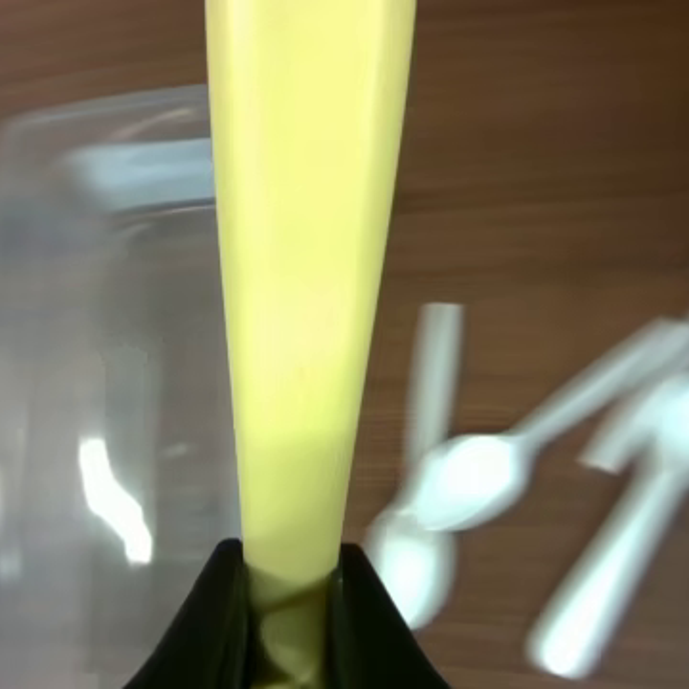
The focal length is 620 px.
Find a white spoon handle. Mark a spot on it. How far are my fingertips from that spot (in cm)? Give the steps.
Where the fingertips would meet: at (287, 571), depth ≈ 9.5 cm
White spoon handle: at (621, 370), depth ≈ 31.5 cm
Ahead = object depth - fingertip depth = 31.5 - 9.5 = 22.0 cm
Right of the fingertips ≈ 16.9 cm
Down from the fingertips ≈ -2.1 cm
Distance = √(ahead² + right² + down²) = √(22.0² + 16.9² + (-2.1)²) = 27.8 cm
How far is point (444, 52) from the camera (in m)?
0.38
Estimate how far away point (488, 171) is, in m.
0.35
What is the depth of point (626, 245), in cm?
32.9
